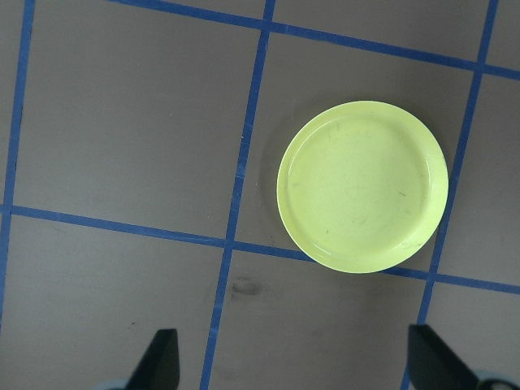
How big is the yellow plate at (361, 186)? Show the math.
Real size ≈ 18.6 cm
Edges: (362, 101), (362, 272)
Apparent size = 272 − 101 = 171 px
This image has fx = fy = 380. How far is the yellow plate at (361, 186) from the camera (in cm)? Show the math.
Depth = focal length × real size / apparent size = 380 × 18.6 / 171 = 41.3 cm
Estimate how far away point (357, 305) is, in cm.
43.9
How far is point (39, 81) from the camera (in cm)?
39.3
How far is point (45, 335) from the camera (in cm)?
43.1
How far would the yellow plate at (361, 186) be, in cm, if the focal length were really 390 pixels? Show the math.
Depth = focal length × real size / apparent size = 390 × 18.6 / 171 = 42.4 cm
